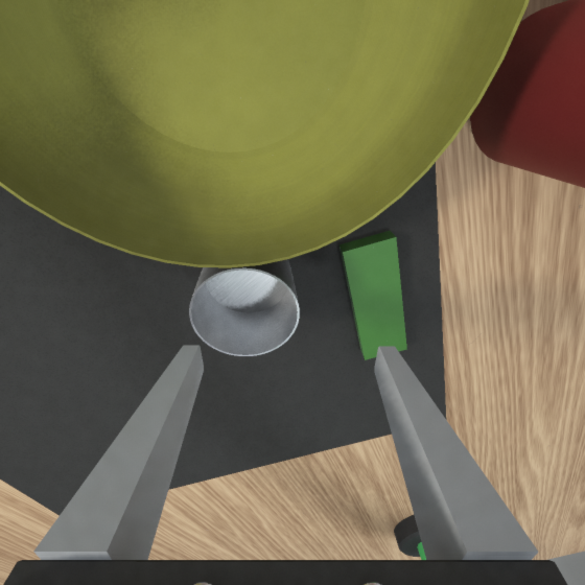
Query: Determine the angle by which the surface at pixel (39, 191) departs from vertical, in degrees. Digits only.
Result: 5
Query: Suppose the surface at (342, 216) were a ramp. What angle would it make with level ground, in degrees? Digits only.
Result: 79
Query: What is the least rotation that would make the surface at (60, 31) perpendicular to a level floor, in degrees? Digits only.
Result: 63
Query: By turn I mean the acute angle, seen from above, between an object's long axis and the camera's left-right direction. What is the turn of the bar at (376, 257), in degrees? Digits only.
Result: 75
